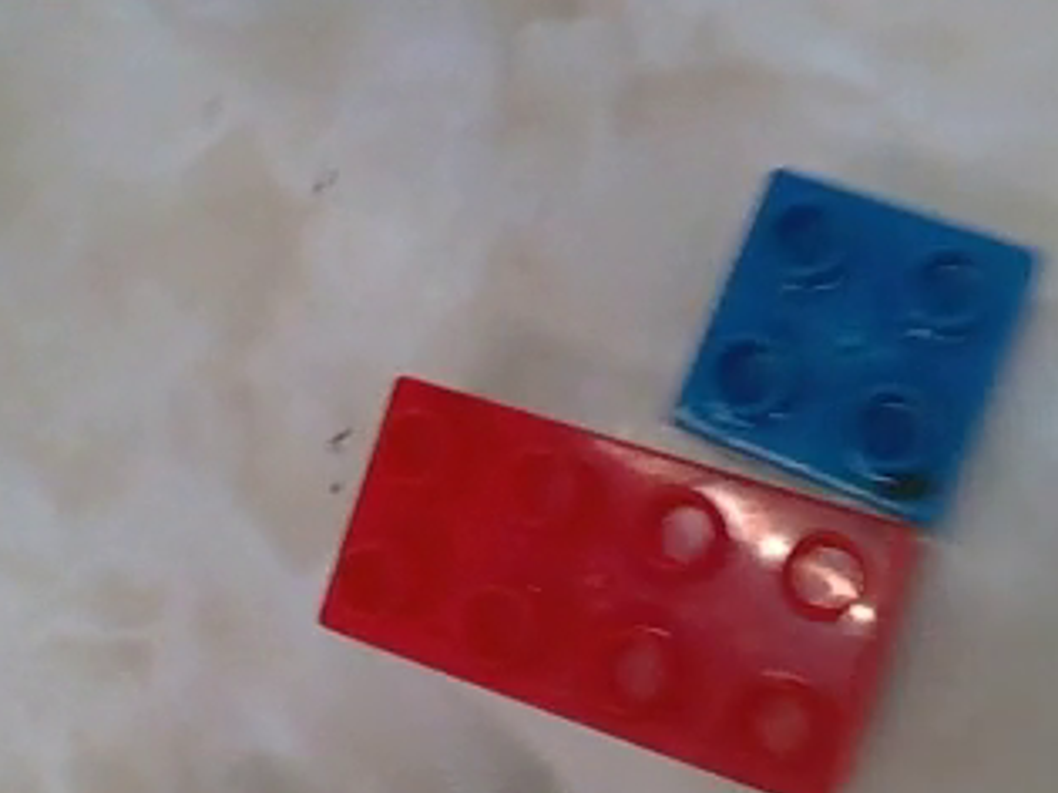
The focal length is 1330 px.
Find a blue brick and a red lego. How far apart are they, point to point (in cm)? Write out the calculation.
Blue brick: at (864, 317), depth ≈ 14.3 cm
Red lego: at (670, 603), depth ≈ 14.5 cm
Difference across the image ≈ 3.7 cm
Depth difference = 14.5 − 14.3 = 0.2 cm
Total distance = √(difference across the image² + depth difference²) = √(3.7² + 0.2²) = 3.7 cm
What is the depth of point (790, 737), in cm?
14.0
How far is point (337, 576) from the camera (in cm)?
15.7
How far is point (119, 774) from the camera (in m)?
0.183
